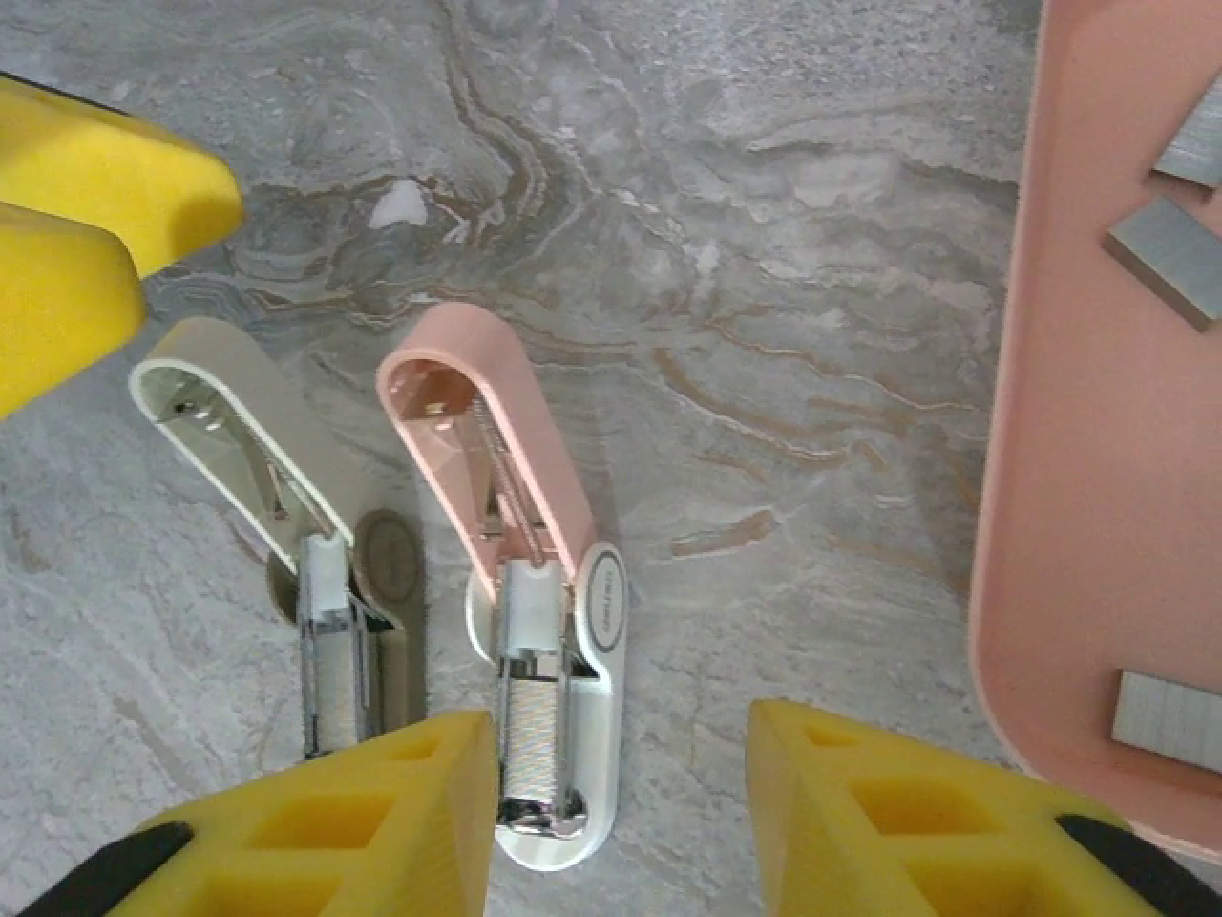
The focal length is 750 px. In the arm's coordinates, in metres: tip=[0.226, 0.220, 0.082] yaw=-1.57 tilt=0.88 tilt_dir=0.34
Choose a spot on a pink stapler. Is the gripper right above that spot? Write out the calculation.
Pink stapler: at (516, 574)
Spot straight below the gripper: (743, 742)
Offset right in the image: about -0.040 m
Offset up in the image: about 0.034 m
Image right, in the arm's axes = (cos(yaw), sin(yaw)) = (cos(-1.57), sin(-1.57)) = (0.001, -1.000)
Image up, in the arm's axes = (-sin(yaw), cos(yaw)) = (1.000, 0.001)
Move = offset right * image right + offset up * image up = -0.040 * (0.001, -1.000) + 0.034 * (1.000, 0.001) = (0.034, 0.040) m
Target = tip + move = (0.226, 0.220) + (0.034, 0.040) = (0.260, 0.260) m
Distance to move = sqrt(0.034^2 + 0.040^2) = 0.052 m
Lined up (within 0.02 m)? 0.052 >= 0.02, so no
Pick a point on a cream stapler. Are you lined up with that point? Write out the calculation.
Cream stapler: at (289, 505)
Spot straight below the gripper: (743, 742)
Offset right in the image: about -0.096 m
Offset up in the image: about 0.054 m
Image right, in the arm's axes = (cos(yaw), sin(yaw)) = (cos(-1.57), sin(-1.57)) = (0.001, -1.000)
Image up, in the arm's axes = (-sin(yaw), cos(yaw)) = (1.000, 0.001)
Move = offset right * image right + offset up * image up = -0.096 * (0.001, -1.000) + 0.054 * (1.000, 0.001) = (0.054, 0.096) m
Target = tip + move = (0.226, 0.220) + (0.054, 0.096) = (0.280, 0.316) m
Distance to move = sqrt(0.054^2 + 0.096^2) = 0.110 m
Lined up (within 0.02 m)? 0.110 >= 0.02, so no
